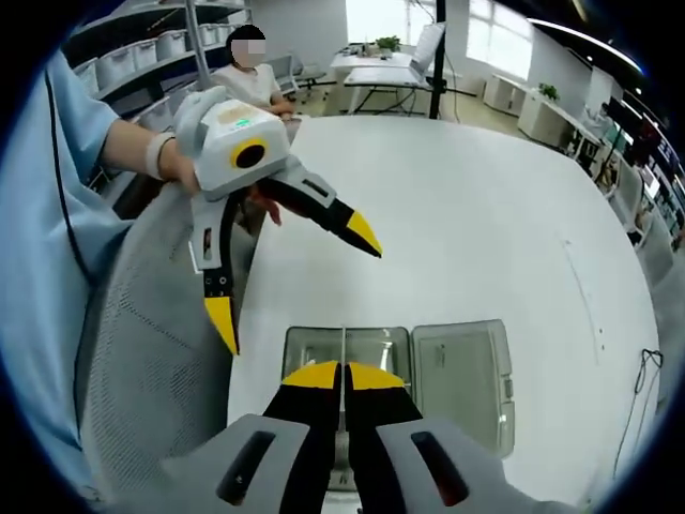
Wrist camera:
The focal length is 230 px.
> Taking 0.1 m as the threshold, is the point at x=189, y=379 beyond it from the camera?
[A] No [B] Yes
[B]
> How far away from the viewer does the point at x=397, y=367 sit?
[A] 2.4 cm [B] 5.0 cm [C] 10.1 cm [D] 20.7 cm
[D]
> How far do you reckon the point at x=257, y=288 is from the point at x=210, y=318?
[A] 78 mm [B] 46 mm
[A]
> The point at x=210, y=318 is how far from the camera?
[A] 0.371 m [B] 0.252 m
[B]
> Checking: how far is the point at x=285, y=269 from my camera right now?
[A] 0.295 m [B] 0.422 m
[A]
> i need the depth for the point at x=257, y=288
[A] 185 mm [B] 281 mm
[B]
